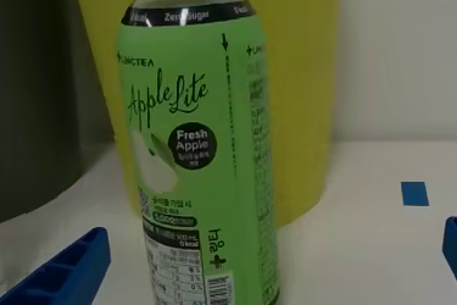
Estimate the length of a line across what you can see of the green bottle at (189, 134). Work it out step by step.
Real size ≈ 5.7 cm
Edges: (132, 140), (269, 126)
Apparent size = √((269 - 132)² + (140 - 126)²) = 138 px
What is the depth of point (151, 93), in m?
0.18
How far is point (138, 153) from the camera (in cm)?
19.5
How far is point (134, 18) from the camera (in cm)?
18.1
